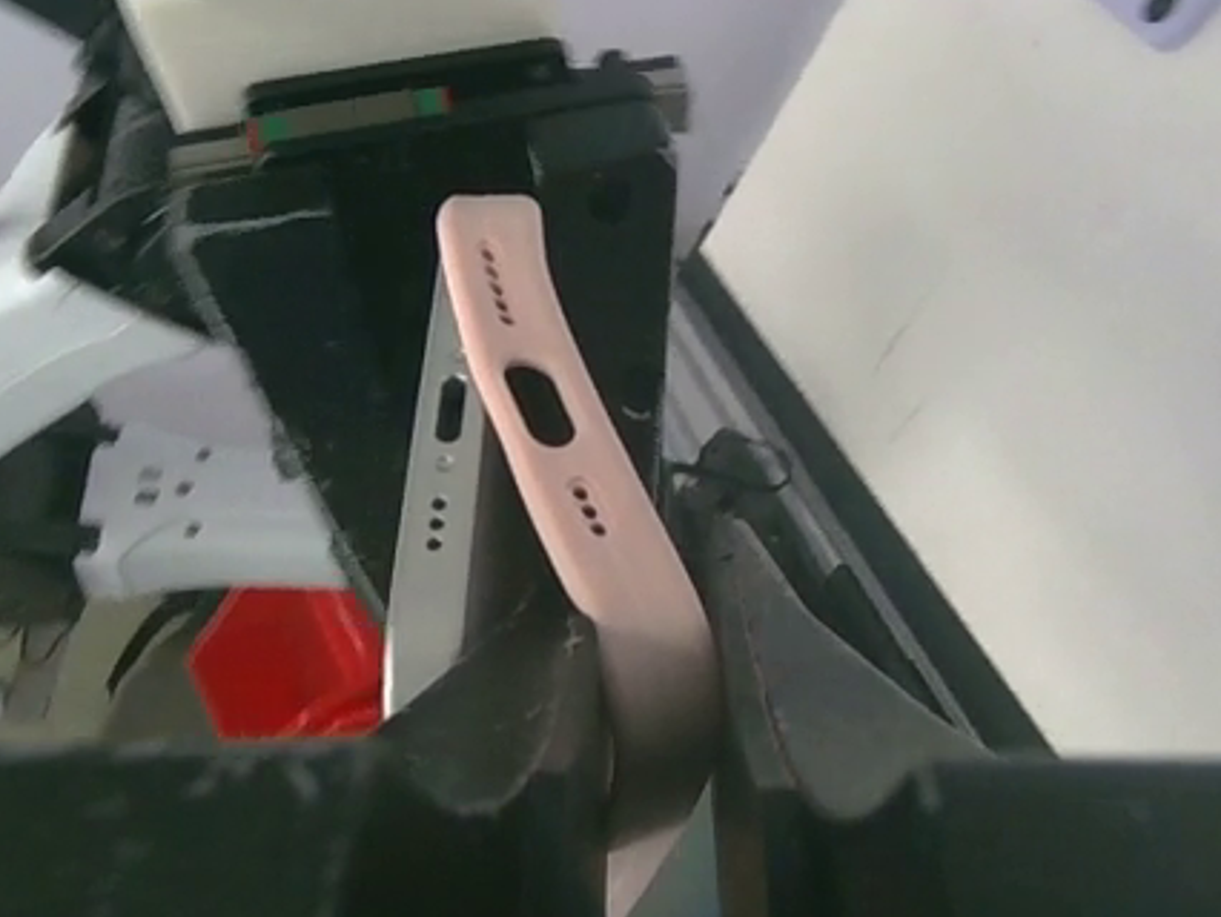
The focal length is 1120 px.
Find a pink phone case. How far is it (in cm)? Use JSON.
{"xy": [591, 508], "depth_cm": 10.8}
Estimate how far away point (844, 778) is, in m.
0.069
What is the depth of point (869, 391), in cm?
57.4
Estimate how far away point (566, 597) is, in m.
0.111
